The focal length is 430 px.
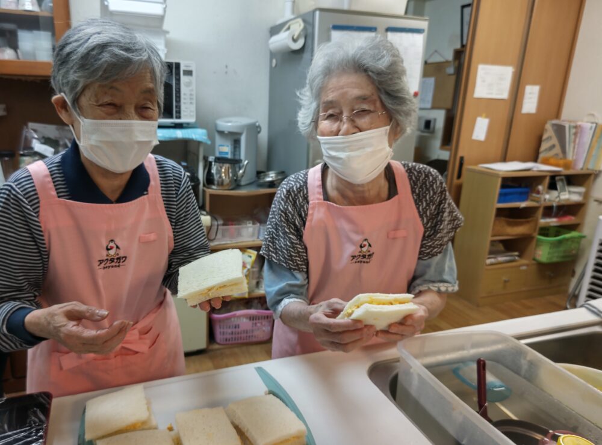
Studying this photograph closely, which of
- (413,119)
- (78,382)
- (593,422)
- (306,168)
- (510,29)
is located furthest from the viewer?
(510,29)

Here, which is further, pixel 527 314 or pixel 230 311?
pixel 527 314

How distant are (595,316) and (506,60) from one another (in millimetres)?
2599

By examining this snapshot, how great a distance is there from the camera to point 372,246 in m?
1.29

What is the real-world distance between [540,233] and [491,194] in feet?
2.67

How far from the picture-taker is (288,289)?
3.95 ft

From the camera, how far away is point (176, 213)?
3.91 feet

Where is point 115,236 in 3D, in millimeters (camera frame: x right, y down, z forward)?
(-470, 36, 1094)

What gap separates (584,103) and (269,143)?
2.58 m

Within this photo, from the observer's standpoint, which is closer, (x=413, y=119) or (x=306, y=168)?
(x=413, y=119)

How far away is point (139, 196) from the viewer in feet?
3.68

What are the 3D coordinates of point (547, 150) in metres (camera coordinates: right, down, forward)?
(2.06, -0.60, 3.61)

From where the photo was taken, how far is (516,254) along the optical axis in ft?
11.7

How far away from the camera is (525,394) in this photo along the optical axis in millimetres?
986

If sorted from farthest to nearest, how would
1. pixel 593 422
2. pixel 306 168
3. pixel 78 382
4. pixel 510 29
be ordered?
1. pixel 510 29
2. pixel 306 168
3. pixel 78 382
4. pixel 593 422

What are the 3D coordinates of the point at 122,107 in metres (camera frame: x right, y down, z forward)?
(-0.42, -0.27, 1.02)

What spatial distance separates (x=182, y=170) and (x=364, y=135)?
0.53 m

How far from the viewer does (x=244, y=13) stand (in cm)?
286

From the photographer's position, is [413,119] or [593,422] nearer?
[593,422]

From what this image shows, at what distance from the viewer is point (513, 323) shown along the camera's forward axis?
1.31 meters

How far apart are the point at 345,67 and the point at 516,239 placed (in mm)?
3076

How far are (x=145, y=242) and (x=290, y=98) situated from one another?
1.84 meters

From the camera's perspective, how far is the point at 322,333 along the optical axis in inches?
38.4
